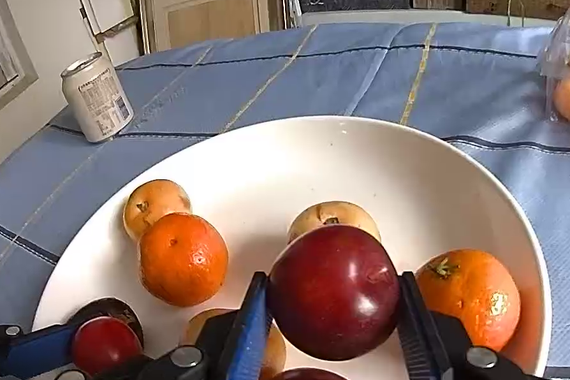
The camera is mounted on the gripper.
To grasp the large dark red plum, the gripper must open about 38 millimeters.
The camera sees the orange at a depth of 128 millimeters.
The large dark red plum is at a depth of 102 millimeters.
Between the white plate and the white can, the one that lies farther from the camera is the white can.
